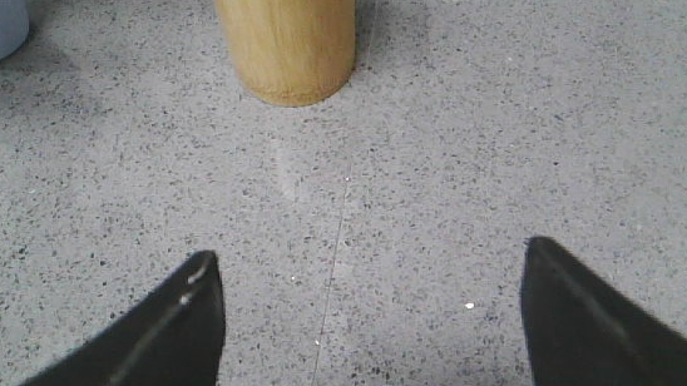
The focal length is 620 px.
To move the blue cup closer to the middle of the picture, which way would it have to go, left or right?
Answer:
right
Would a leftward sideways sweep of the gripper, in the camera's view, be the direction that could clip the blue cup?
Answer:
yes
